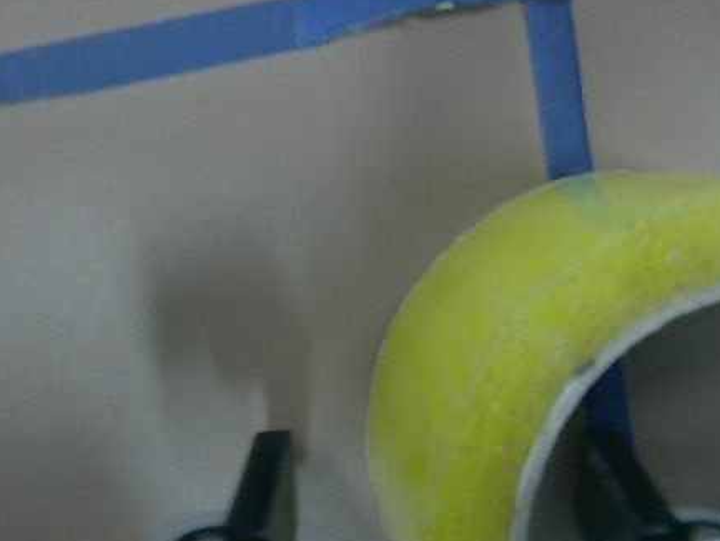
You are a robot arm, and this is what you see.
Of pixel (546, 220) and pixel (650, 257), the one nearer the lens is pixel (650, 257).
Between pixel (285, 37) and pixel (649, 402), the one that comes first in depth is pixel (285, 37).
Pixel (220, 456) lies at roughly 6.3 in from the camera.
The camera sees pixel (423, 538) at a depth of 4.6 in.
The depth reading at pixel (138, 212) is 5.9 in.
